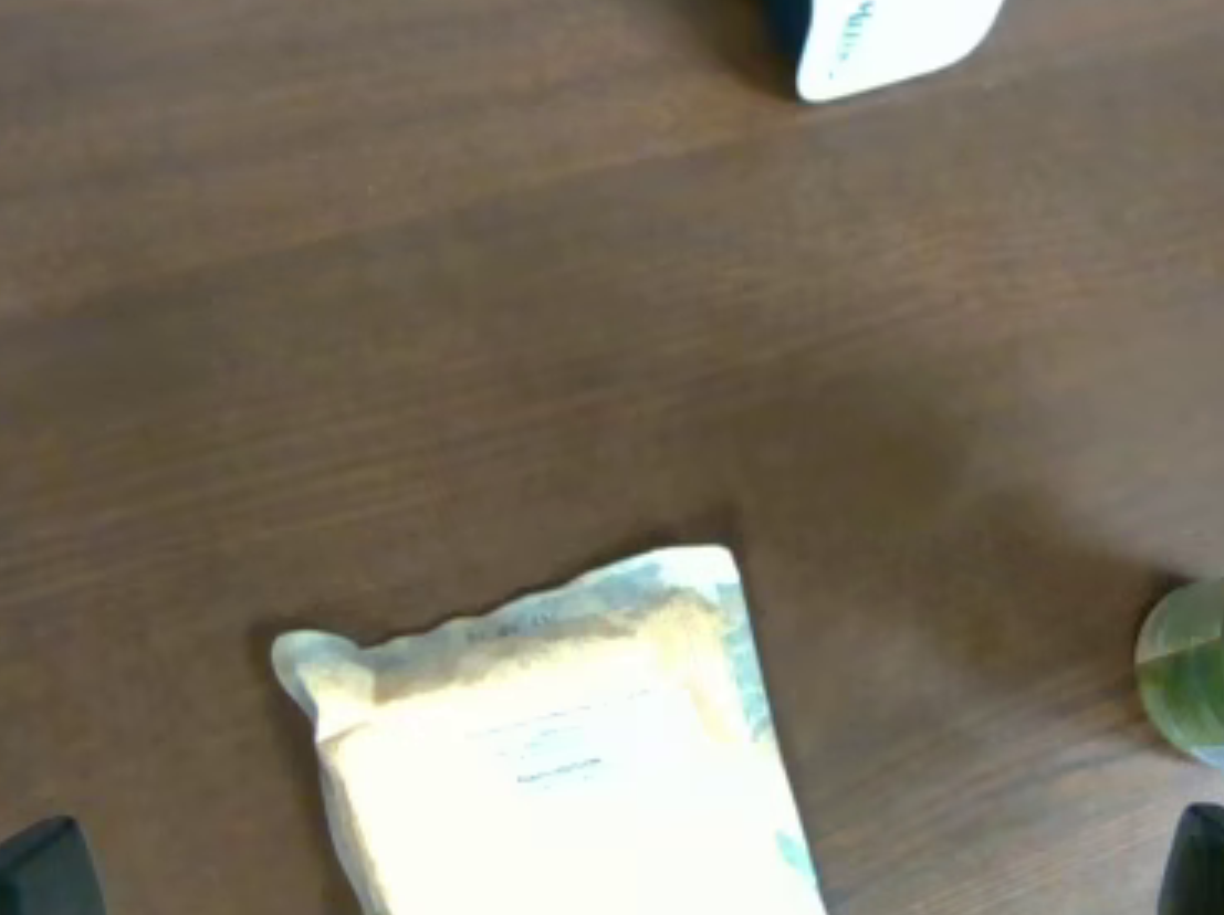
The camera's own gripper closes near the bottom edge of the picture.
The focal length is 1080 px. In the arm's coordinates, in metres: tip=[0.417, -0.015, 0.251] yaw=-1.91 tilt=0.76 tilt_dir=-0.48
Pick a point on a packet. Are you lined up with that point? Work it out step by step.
Packet: at (565, 833)
Going straight down, the gripper lands at: (527, 833)
Error right in the picture ≈ 0.011 m
Error up in the picture ≈ 0.000 m
Picture right, in the arm's axes = (cos(yaw), sin(yaw)) = (cos(-1.91), sin(-1.91)) = (-0.333, -0.943)
Picture up, in the arm's axes = (-sin(yaw), cos(yaw)) = (0.943, -0.333)
Move = error right * picture right + error up * picture up = 0.011 * (-0.333, -0.943) + 0.000 * (0.943, -0.333) = (-0.004, -0.010) m
Goal = tip + move = (0.417, -0.015) + (-0.004, -0.010) = (0.413, -0.025) m
Length of the move = sqrt((-0.004)^2 + (-0.010)^2) = 0.011 m
Lined up (within 0.02 m)? 0.011 < 0.02, so yes
